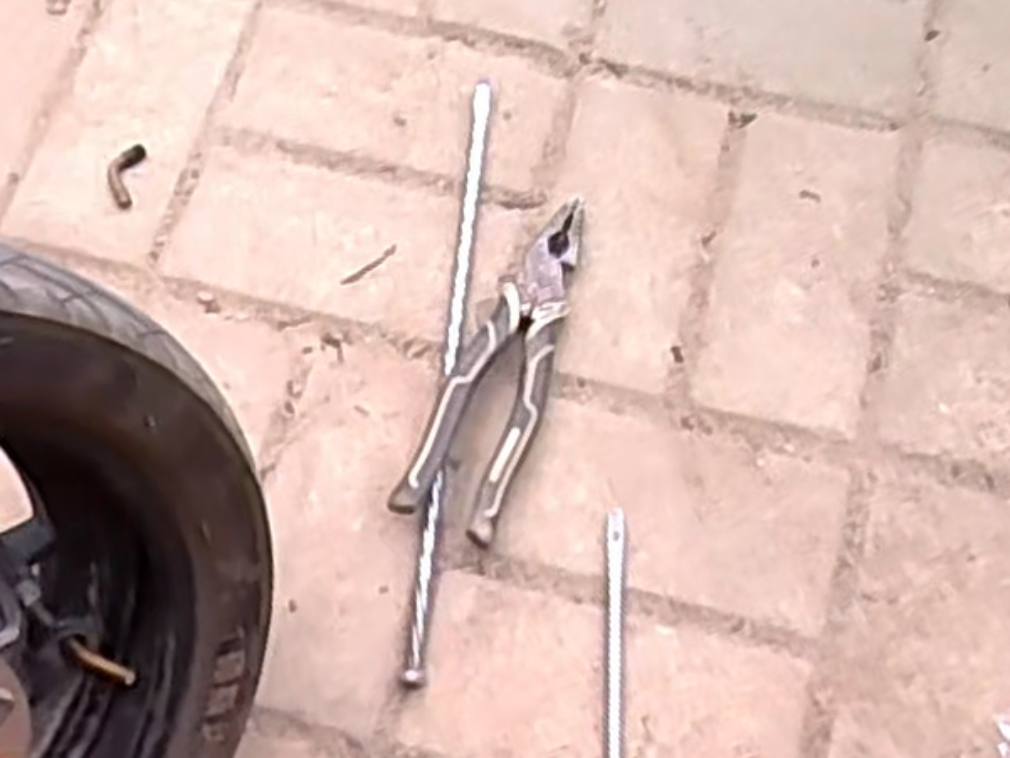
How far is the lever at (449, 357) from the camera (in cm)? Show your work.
Edges: (486, 81), (413, 688)
Physical size across the view ≈ 32.7 cm
Apparent size = √((486 - 413)² + (688 - 81)²) = 611 px
Focal length ≈ 1240 px
Depth = focal length · physical size / apparent size = 1240 · 32.7 / 611 = 66.4 cm
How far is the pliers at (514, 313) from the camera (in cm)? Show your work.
Edges: (581, 199), (392, 511)
Physical size across the view ≈ 19.2 cm
Apparent size = √((581 - 392)² + (511 - 199)²) = 365 px
Depth = focal length · physical size / apparent size = 1240 · 19.2 / 365 = 65.2 cm
